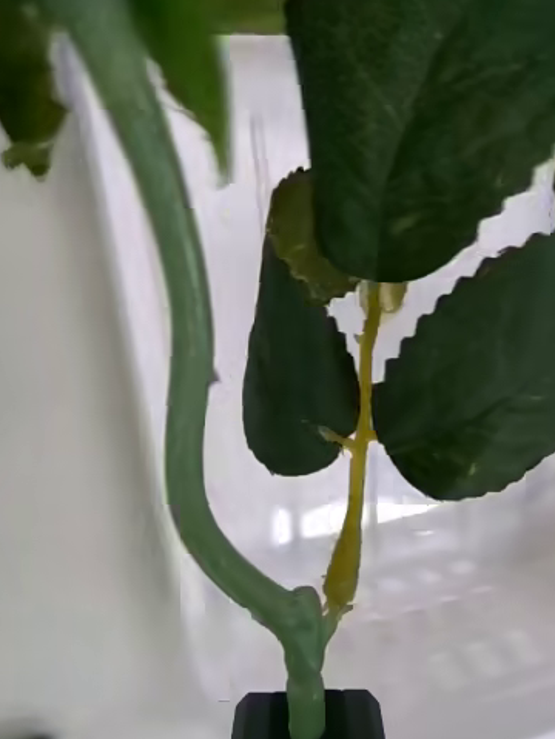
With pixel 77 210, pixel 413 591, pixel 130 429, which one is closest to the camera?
pixel 77 210

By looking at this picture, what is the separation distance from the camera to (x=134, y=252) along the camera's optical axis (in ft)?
0.840

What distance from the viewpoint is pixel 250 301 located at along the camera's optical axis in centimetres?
30.7

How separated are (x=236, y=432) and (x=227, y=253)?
0.305 feet

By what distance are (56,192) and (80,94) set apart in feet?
0.139

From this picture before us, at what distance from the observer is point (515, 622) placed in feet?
1.173

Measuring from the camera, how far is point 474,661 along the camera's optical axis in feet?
1.098

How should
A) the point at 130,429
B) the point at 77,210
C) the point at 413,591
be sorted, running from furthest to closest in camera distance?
the point at 413,591
the point at 130,429
the point at 77,210

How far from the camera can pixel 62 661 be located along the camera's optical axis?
352 millimetres

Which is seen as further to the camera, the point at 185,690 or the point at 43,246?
the point at 185,690

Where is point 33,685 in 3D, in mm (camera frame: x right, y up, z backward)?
(-146, -189, -353)

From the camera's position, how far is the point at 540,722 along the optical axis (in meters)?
0.296

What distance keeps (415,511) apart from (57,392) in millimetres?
215

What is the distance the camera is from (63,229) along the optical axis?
0.285 metres

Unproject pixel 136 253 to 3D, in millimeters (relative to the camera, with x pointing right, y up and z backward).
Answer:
(-58, 48, -256)

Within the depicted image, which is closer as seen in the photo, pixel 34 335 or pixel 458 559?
pixel 34 335

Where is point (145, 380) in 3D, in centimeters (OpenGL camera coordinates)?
(-5.9, -0.5, -27.3)

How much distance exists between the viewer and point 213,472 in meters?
0.328

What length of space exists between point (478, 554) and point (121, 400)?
24.6 centimetres

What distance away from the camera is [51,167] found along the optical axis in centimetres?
27.6

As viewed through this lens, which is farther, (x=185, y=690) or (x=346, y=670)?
(x=185, y=690)

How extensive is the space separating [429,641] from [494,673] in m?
0.041

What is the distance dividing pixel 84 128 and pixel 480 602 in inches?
13.69
